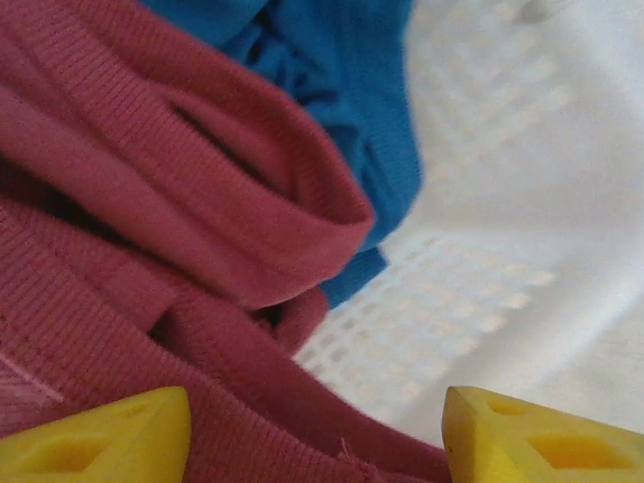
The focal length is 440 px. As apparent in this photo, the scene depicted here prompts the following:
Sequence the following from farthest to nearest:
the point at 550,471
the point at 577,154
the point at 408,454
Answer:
the point at 577,154 → the point at 408,454 → the point at 550,471

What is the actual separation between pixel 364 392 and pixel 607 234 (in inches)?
3.41

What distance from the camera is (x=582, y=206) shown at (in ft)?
0.440

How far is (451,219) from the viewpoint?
0.627 feet

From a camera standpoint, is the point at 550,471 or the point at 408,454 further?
the point at 408,454

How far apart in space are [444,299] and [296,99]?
89 mm

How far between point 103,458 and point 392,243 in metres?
0.163

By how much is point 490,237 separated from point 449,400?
0.091 meters

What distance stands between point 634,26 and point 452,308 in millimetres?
206

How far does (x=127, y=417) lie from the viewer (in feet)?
0.246

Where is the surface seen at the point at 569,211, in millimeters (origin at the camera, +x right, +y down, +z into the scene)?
(77, -9, 137)

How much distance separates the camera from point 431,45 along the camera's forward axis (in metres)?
0.159

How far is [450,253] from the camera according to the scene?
0.179 m

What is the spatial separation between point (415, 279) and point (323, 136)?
7.2 centimetres

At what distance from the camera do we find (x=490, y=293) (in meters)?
0.143

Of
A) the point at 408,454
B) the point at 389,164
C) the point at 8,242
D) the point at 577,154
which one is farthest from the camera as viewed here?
the point at 389,164

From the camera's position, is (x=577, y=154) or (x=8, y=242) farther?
(x=577, y=154)

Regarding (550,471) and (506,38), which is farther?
(506,38)

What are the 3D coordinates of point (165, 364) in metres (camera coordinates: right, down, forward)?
(-0.033, 0.026, 0.091)

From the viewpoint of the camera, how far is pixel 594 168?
13.3 centimetres

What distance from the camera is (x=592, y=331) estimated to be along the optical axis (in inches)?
4.60

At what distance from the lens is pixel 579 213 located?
0.134 meters

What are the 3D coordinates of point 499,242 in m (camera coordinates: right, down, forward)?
(0.064, 0.000, 0.160)
